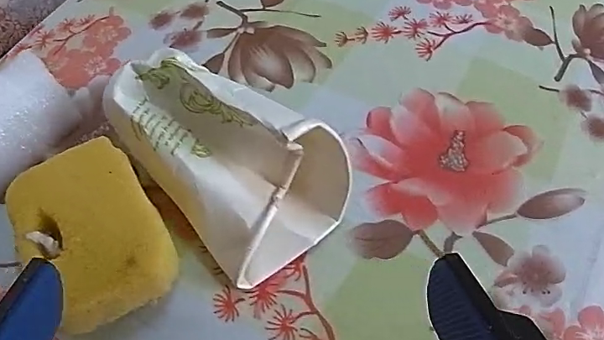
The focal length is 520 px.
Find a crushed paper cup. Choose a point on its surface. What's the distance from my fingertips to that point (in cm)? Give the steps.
Where the fingertips would meet: pixel (251, 271), depth ≈ 12.9 cm
Crushed paper cup: pixel (227, 163), depth ≈ 19.1 cm
Forward = object depth - fingertip depth = 19.1 - 12.9 = 6.2 cm
Right of the fingertips ≈ -0.8 cm
Down from the fingertips ≈ -2.4 cm
Distance = √(forward² + right² + down²) = √(6.2² + (-0.8)² + (-2.4)²) = 6.7 cm
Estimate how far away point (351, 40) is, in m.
0.26
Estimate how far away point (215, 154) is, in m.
0.19
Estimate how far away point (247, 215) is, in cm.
17.9
